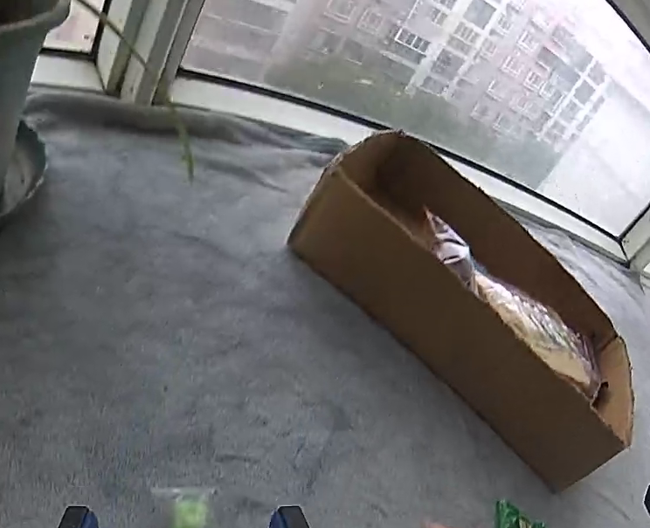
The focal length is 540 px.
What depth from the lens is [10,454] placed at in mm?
161

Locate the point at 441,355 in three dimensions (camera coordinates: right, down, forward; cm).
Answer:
(7.2, 5.2, 32.0)

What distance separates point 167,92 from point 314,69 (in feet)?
0.481

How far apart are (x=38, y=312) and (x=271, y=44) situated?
1.062 ft

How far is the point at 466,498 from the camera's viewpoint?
267 mm

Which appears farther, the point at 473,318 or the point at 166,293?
the point at 473,318

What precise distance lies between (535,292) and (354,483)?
0.279 metres

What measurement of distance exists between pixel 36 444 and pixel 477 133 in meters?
0.568

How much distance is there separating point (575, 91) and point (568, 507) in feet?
1.641

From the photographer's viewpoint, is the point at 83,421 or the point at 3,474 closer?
the point at 3,474

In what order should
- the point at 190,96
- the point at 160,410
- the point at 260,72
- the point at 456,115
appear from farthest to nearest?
the point at 456,115 > the point at 260,72 > the point at 190,96 > the point at 160,410

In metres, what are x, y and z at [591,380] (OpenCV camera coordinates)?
(0.207, 0.074, 0.369)

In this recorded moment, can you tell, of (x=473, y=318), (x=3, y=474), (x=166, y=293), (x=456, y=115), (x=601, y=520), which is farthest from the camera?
(x=456, y=115)

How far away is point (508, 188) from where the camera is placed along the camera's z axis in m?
0.671

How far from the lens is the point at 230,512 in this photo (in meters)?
0.192

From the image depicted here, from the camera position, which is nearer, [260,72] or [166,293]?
[166,293]

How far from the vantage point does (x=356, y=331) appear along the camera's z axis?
318 millimetres

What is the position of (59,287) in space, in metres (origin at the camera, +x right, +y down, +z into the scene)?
(-0.123, 0.008, 0.230)

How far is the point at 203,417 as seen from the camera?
0.219 m

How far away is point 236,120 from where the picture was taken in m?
0.421

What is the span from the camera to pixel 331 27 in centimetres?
45.2

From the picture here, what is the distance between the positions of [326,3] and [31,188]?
303 mm

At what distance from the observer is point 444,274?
296mm
